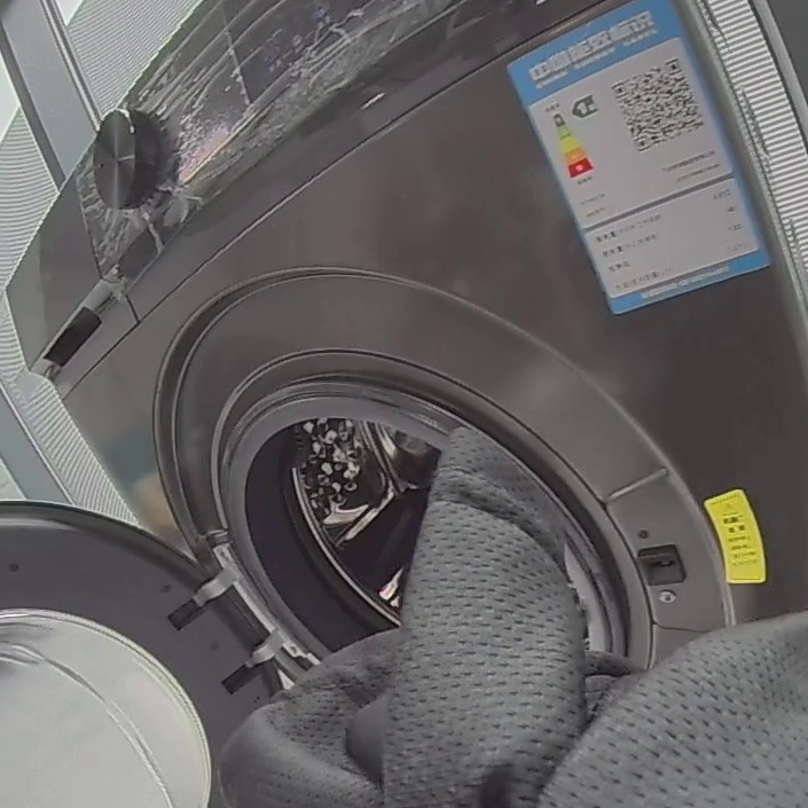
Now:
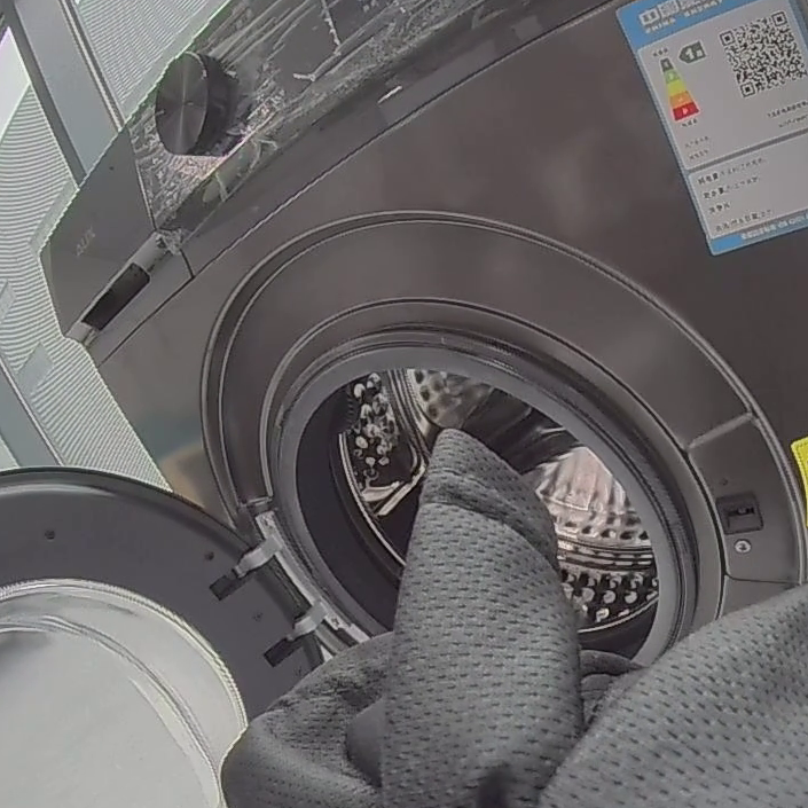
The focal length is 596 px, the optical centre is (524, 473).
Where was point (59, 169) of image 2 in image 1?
[48, 186]
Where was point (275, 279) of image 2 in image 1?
[212, 327]
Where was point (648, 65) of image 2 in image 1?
[540, 121]
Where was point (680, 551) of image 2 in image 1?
[606, 601]
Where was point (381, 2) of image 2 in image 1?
[284, 63]
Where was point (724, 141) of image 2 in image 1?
[621, 198]
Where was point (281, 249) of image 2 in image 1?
[215, 300]
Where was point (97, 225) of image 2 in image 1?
[53, 265]
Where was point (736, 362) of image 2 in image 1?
[644, 420]
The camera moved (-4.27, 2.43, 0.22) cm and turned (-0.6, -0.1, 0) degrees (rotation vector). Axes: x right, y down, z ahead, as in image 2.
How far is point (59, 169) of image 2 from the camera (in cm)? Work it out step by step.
Same point in image 1: (48, 186)
Lens distortion: too large to triangulate
Estimated depth ≈ 131.5 cm
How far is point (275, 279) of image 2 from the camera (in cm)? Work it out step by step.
Same point in image 1: (212, 327)
Lens distortion: too large to triangulate
Estimated depth ≈ 34.1 cm
